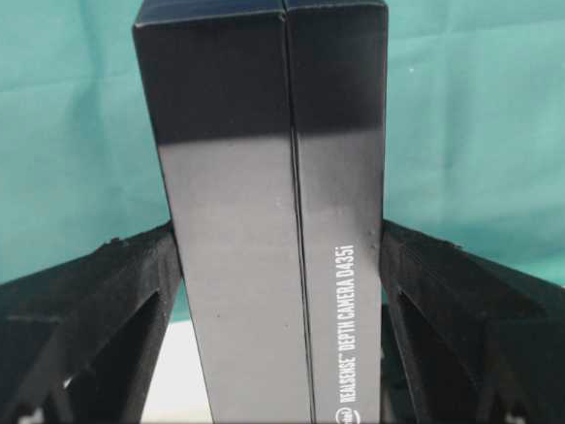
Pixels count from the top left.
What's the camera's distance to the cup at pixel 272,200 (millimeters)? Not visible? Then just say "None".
None
How far is the spot at pixel 533,408 away from the spot at pixel 418,256 (millimeters)?
47
Locate the box with one point. Not visible? Then just say "None".
263,226
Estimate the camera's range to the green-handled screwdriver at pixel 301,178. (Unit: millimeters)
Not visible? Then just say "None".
None
